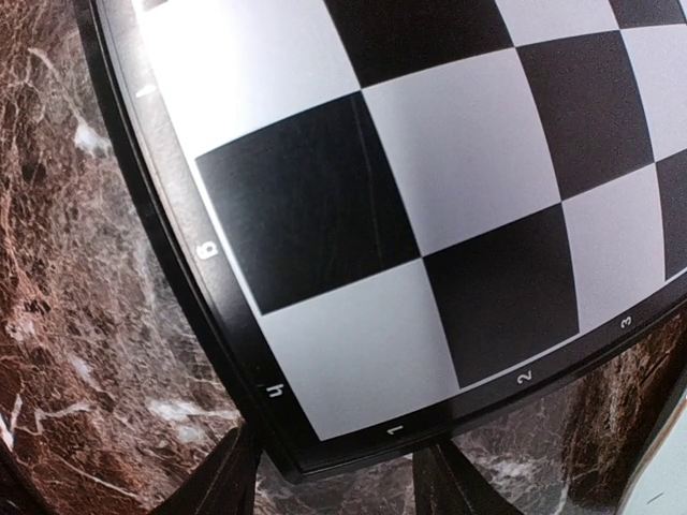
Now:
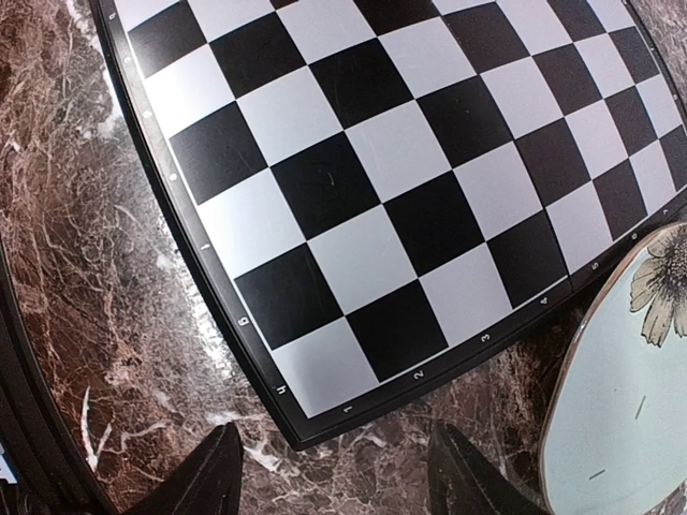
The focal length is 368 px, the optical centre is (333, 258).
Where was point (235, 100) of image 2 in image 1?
out of view
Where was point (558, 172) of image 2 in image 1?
out of view
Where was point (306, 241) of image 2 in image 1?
[360, 89]
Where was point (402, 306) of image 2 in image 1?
[527, 251]
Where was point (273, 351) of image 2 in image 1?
[263, 316]
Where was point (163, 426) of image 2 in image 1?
[87, 409]
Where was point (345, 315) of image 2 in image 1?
[422, 256]
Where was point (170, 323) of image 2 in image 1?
[89, 245]
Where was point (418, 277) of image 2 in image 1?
[561, 200]
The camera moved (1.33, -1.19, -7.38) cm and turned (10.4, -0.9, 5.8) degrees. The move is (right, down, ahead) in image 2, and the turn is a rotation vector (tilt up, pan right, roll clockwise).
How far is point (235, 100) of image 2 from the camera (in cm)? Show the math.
In image 1: out of view, so can't triangulate
Estimated depth ≈ 13.2 cm
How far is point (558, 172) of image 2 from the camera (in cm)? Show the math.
In image 1: out of view, so can't triangulate
Estimated depth ≈ 13.6 cm
